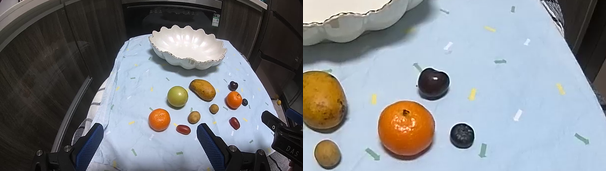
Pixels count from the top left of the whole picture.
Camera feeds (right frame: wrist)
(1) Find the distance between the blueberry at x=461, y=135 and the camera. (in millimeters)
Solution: Its depth is about 256 millimeters.
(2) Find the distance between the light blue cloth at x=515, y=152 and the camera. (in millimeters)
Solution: Its depth is about 252 millimeters.
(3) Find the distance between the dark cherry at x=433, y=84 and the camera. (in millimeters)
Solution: Its depth is about 286 millimeters.
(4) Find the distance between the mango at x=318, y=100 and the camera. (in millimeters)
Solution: Its depth is about 257 millimeters.
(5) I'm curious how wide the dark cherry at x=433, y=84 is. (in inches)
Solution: The dark cherry at x=433, y=84: about 1.2 inches.
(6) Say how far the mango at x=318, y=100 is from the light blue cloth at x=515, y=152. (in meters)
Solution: It's about 0.176 meters.
